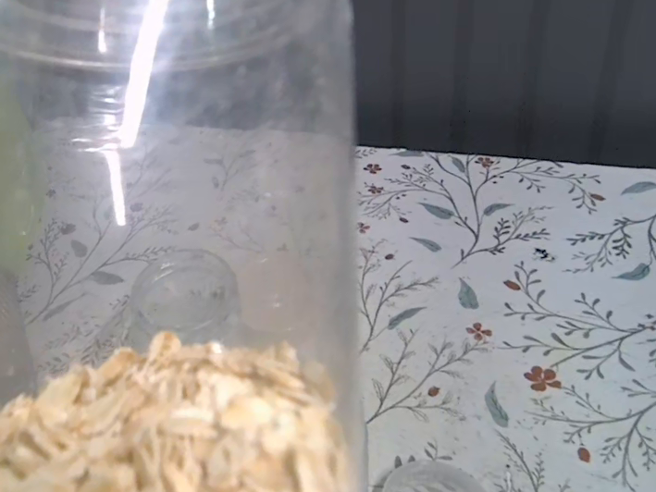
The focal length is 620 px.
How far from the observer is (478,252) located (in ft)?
1.836

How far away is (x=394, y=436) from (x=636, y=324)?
0.183 m

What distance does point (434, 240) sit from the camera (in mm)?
571

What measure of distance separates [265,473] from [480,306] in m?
0.459

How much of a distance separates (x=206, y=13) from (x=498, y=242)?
520 millimetres

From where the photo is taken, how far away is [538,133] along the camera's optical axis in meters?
0.689

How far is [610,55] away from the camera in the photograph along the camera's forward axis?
63.5 cm

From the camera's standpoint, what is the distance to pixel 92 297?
0.205ft

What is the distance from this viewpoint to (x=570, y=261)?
1.813 feet

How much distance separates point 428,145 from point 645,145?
0.175 meters

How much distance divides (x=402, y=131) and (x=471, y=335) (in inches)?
11.26

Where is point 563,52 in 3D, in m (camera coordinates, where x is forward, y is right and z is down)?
(0.640, 0.194, -0.164)

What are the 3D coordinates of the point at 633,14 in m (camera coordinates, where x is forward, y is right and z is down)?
(0.614, 0.236, -0.184)

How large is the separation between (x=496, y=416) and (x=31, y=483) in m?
0.407

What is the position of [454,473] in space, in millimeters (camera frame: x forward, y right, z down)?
(405, 62, 118)

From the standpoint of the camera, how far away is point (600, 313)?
510mm

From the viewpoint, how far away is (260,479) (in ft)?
0.218

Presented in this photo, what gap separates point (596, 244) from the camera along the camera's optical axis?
0.565m
